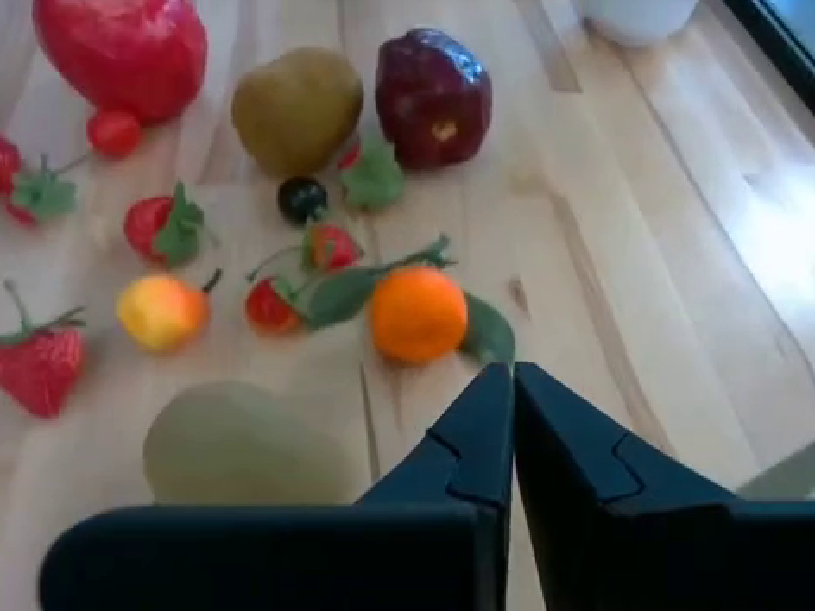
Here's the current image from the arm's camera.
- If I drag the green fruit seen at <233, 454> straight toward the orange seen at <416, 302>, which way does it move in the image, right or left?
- right
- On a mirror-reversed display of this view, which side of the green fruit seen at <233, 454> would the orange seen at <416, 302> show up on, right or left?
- left
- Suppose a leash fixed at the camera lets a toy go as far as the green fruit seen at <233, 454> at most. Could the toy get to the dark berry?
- no
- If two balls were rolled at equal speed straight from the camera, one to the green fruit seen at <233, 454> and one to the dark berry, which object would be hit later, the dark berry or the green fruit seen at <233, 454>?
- the dark berry
